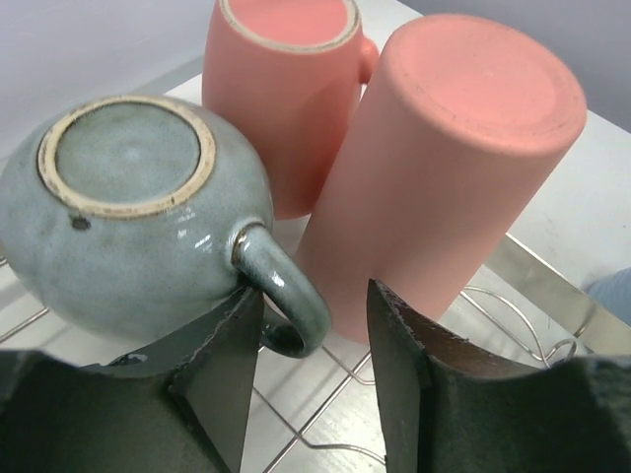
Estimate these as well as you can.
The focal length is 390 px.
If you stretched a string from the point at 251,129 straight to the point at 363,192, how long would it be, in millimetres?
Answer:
64mm
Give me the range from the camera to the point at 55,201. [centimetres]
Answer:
11.4cm
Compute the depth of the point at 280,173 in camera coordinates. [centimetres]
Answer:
18.5cm
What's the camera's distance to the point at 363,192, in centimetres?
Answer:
13.4cm
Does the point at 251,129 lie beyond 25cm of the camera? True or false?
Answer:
false
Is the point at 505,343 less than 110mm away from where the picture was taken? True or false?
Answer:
false
